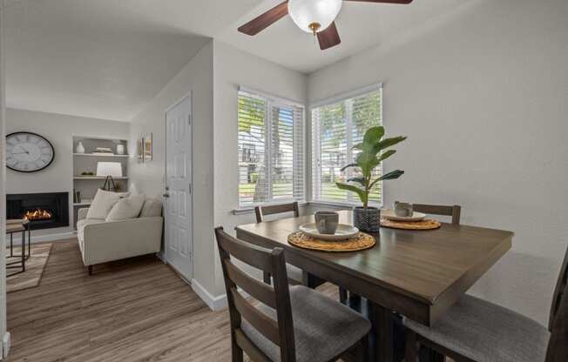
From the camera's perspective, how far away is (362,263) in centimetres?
85

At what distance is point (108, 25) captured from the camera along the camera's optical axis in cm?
199

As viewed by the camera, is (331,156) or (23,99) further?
(23,99)

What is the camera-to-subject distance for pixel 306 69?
112 inches

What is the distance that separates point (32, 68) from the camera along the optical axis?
271 cm

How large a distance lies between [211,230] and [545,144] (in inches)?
98.8

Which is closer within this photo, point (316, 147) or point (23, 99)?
point (316, 147)

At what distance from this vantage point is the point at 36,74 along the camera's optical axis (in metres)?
2.87

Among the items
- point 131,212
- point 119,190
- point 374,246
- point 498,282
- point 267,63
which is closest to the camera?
point 374,246

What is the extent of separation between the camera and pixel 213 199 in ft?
7.09

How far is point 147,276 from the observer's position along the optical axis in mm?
2877

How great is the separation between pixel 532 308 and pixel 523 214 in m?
0.61

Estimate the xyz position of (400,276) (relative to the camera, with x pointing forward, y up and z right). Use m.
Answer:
(0.74, -0.29, 0.36)

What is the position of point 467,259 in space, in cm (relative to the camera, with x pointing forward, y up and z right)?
(87, -29, 66)

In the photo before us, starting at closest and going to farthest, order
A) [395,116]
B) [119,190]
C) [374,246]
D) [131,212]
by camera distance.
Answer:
[374,246] → [395,116] → [131,212] → [119,190]

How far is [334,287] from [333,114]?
6.27 feet

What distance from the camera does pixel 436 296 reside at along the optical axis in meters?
0.61

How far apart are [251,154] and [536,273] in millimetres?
2352

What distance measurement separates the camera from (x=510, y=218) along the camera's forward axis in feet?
5.33

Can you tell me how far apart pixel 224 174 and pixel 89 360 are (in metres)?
1.57

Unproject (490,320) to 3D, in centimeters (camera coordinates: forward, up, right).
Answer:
(98, -57, 84)

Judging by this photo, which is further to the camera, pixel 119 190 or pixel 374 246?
pixel 119 190

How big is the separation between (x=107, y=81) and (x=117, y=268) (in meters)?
2.44
